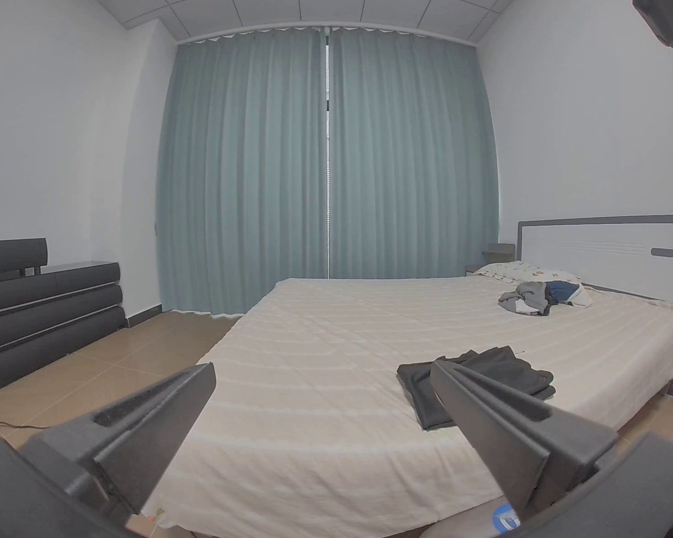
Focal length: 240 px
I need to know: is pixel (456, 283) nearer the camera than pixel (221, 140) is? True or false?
True
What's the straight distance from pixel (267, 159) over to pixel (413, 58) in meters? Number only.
1.81
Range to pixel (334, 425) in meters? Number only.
0.35
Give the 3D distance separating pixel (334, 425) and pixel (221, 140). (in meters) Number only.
2.27
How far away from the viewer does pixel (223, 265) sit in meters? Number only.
1.95
